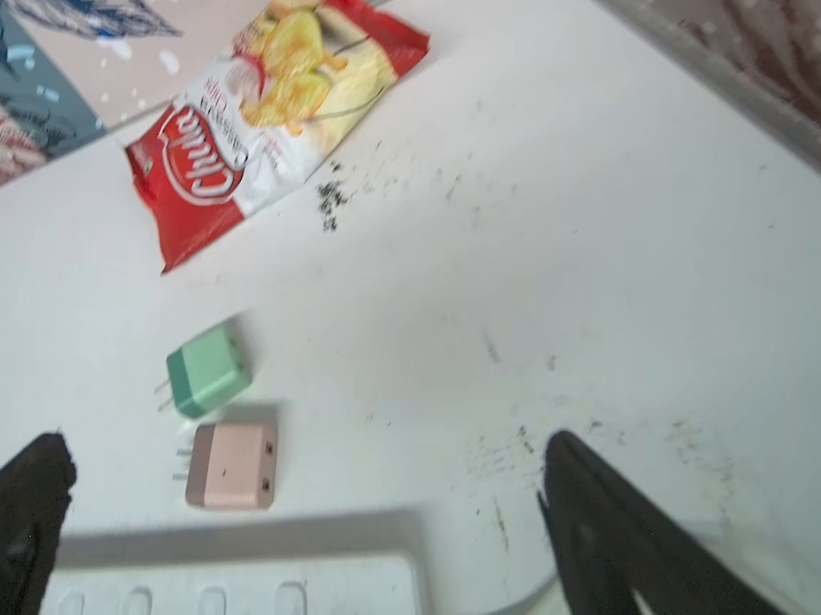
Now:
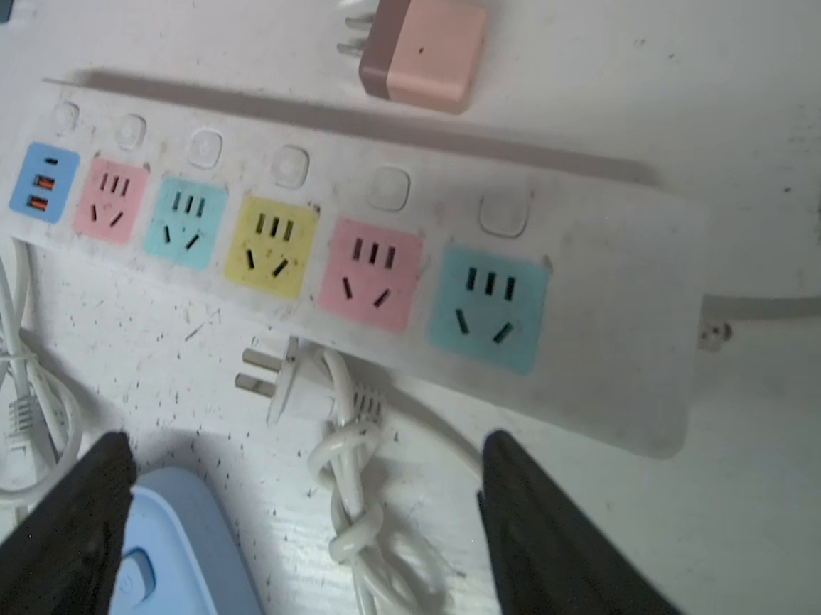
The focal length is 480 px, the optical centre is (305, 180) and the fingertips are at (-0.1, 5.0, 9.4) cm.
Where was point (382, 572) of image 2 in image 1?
out of view
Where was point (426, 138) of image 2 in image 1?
[240, 546]
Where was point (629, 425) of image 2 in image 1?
out of view
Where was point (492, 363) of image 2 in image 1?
out of view
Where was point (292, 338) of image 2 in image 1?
out of view
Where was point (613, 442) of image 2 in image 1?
out of view
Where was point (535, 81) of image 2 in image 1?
[313, 465]
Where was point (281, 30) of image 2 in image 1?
[135, 466]
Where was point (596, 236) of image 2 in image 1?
[349, 608]
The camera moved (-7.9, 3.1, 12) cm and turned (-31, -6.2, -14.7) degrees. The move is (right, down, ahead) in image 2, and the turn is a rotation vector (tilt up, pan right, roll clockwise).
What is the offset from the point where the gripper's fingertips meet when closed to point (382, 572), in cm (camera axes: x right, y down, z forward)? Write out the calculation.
Match in image 1: out of view, so can't triangulate
Depth by eye ≈ 16.8 cm
Right of the camera ≈ 2.7 cm
Down from the camera ≈ 12.9 cm
From the fingertips = (right, down, depth) − fingertips = (2.7, 12.9, 16.8) − (-0.1, 5.0, 9.4) = (2.8, 7.9, 7.4) cm
Would closing now pinch that exact spot? no
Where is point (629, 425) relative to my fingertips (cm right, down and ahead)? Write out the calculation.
Match in image 1: out of view, so can't triangulate
Depth by eye ≈ 14.7 cm
Right of the camera ≈ 10.0 cm
Down from the camera ≈ 7.1 cm
From the fingertips = (right, down, depth) − fingertips = (10.0, 7.1, 14.7) − (-0.1, 5.0, 9.4) = (10.1, 2.1, 5.3) cm
Would closing now pinch that exact spot? no
